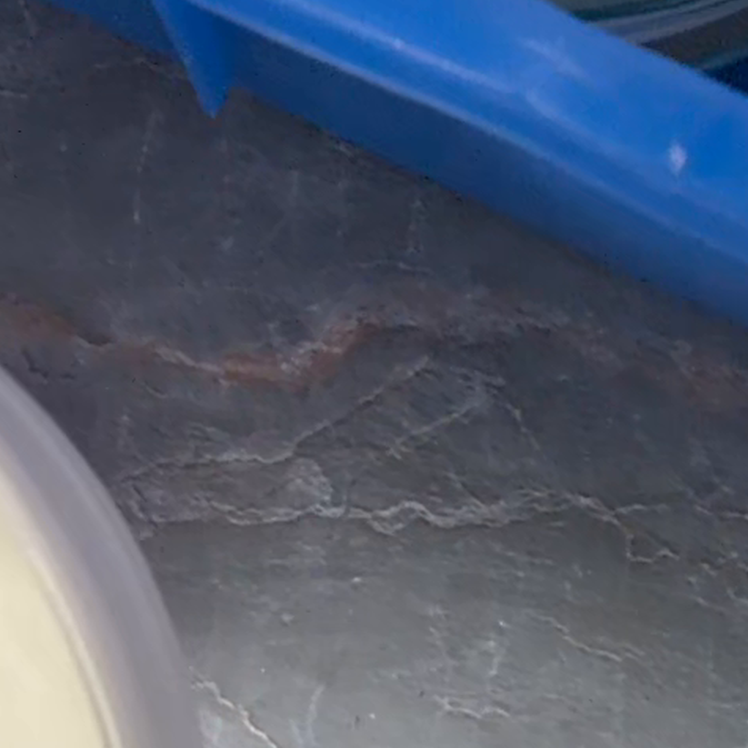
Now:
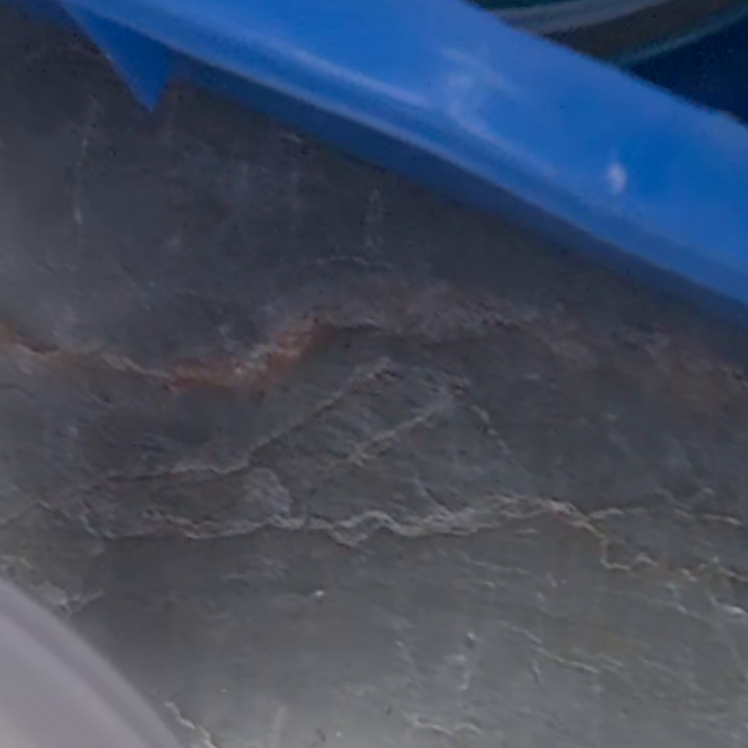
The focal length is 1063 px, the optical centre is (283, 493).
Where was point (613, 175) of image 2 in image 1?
[674, 157]
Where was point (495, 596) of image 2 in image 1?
[524, 585]
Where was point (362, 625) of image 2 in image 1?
[397, 611]
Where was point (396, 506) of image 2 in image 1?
[431, 497]
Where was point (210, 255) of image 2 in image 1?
[260, 257]
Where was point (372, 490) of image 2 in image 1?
[409, 482]
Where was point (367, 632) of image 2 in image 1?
[402, 617]
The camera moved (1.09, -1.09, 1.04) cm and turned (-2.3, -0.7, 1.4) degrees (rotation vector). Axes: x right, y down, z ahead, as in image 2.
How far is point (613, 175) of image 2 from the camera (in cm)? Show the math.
Same point in image 1: (674, 157)
Lens distortion: small, but non-square pixels can throw off triangulation
Depth by eye ~ 10.3 cm
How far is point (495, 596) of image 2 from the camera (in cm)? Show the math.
Same point in image 1: (524, 585)
Lens distortion: small
With the camera's turn undone = (524, 585) rotated by (2.3, 0.7, -1.4) degrees = (539, 536)
Shift in y = 536 - 596 = -60 px
Pixels from centre = 536 - 493 = 43 px
Depth = (focal length * move down - pixels from centre * move ahead) / shift = (1063 * (-1.09) - 43 * 1.04) / (-60) = (-1158.67 - 44.72) / (-60) = -1203.39 / (-60) = 20.1 cm
